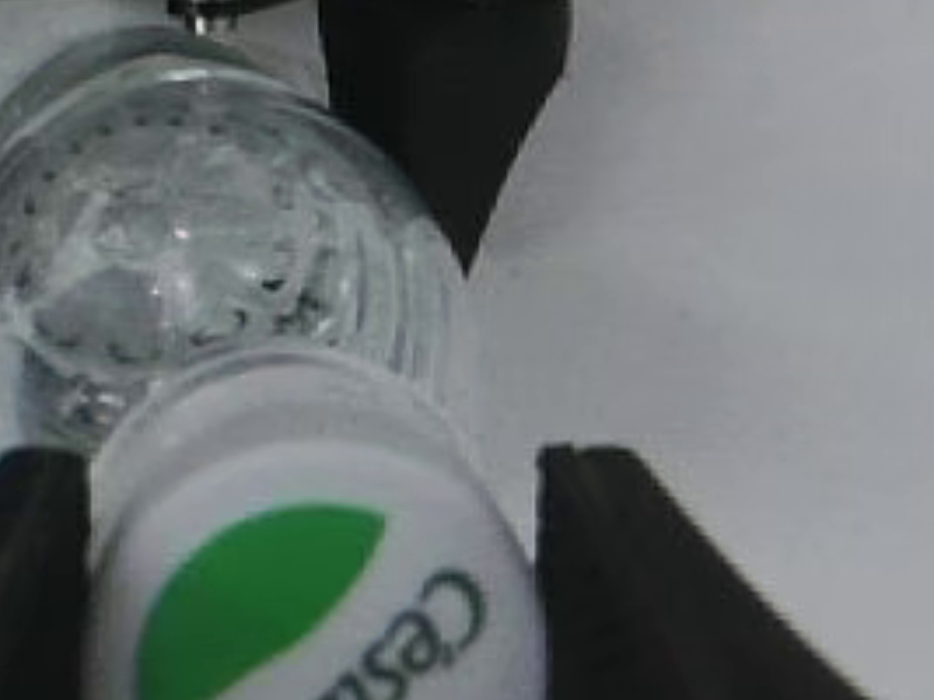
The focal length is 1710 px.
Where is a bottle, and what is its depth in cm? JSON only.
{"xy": [201, 292], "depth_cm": 18.0}
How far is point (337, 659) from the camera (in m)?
0.107
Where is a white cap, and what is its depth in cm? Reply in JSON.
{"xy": [316, 635], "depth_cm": 10.6}
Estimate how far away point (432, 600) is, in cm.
10.6
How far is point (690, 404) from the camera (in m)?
0.301
